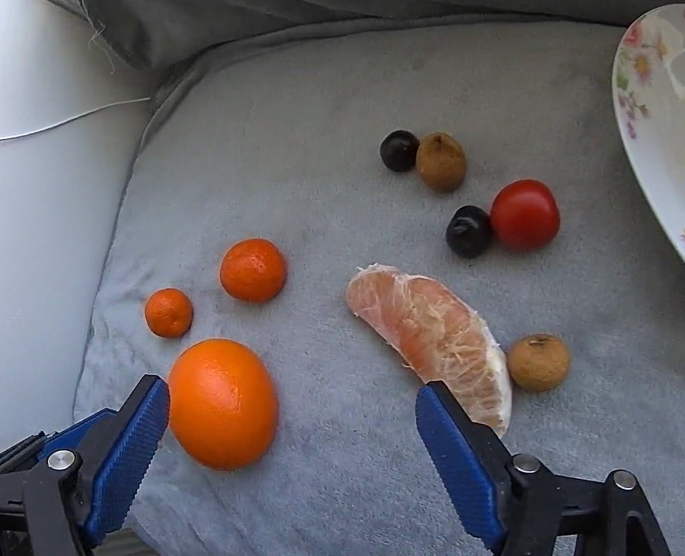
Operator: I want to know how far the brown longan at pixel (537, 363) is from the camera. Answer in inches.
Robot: 5.5 in.
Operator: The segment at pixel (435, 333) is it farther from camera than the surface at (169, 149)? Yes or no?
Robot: No.
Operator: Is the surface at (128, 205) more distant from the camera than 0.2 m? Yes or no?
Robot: Yes.
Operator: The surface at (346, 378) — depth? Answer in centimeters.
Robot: 20.1 cm.
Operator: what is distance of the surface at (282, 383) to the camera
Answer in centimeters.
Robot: 21.8 cm.
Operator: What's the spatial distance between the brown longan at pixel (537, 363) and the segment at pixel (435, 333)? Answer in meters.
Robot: 0.046 m.
